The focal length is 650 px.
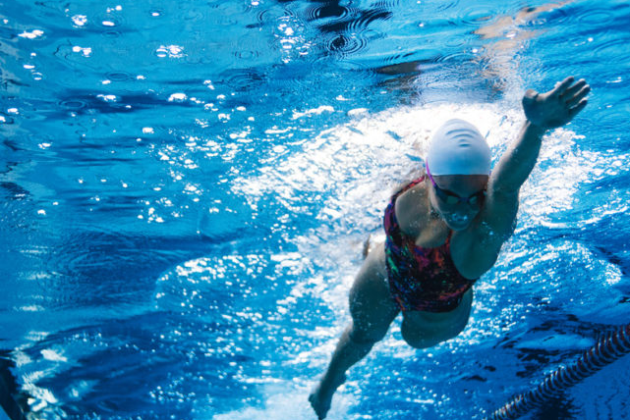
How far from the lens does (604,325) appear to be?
1152 cm

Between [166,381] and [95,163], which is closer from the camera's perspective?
[95,163]

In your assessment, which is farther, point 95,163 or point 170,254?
point 170,254

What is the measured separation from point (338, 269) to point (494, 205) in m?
4.97

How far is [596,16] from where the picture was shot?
5.02 m

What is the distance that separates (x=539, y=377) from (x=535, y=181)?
855cm

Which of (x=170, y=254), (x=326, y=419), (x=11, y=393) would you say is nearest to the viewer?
(x=170, y=254)

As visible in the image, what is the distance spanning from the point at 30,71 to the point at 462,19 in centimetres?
339

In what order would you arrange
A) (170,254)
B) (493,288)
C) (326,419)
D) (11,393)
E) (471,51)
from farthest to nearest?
(326,419) → (11,393) → (493,288) → (170,254) → (471,51)

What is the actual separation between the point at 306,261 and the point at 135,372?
542cm

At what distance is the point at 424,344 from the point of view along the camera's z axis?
6.41m

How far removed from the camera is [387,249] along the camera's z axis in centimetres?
528

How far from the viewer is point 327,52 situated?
205 inches

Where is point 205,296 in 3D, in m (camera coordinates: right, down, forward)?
(-1.57, 1.24, 9.32)

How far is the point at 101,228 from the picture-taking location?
23.8 feet

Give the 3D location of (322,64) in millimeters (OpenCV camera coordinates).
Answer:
(64, -1217, 5338)

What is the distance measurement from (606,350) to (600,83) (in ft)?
17.6

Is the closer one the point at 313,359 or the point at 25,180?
the point at 25,180

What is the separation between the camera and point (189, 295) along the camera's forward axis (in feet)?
30.2

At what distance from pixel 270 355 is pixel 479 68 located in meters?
7.92

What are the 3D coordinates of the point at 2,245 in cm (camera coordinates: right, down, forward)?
(-357, 41, 724)

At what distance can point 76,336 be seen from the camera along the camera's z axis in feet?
33.2

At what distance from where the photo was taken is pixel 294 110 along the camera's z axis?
5878mm
